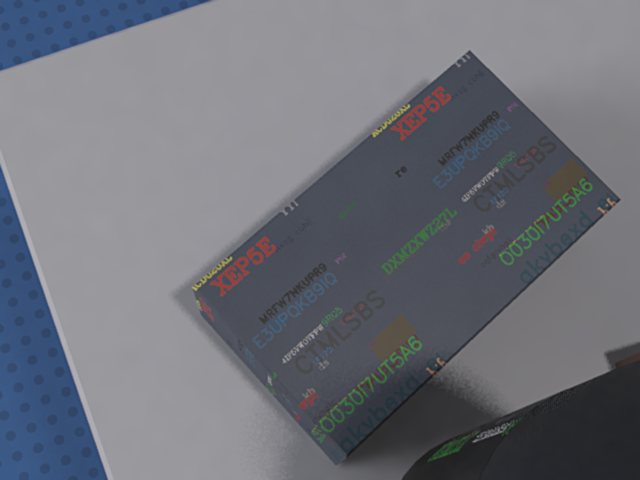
### Estimate the distance between the camera and the box @ <401, 255>. No need to be exact.
about 33 cm

### Report the depth value at the surface at <245, 132>. No need to be exact.
about 39 cm

### How much more remote from the camera is the surface at <266, 125> than the surface at <557, 189>? No need to be exact.
about 5 cm

### Tell me the distance from the viewpoint to the surface at <583, 141>. No need to be exact.
about 40 cm

### Depth of the surface at <456, 178> from the viewer? No need to be exact.
about 34 cm

### Tell me which of the surface at <394, 306> and the surface at <638, 456> sits nearer to the lens.
the surface at <638, 456>

### need distance the box @ <401, 255> to the surface at <245, 132>
No need to be exact.
about 9 cm

### How far apart are the surface at <266, 125> and the surface at <456, 178> in real space, point to point? No need to be exact.
about 9 cm

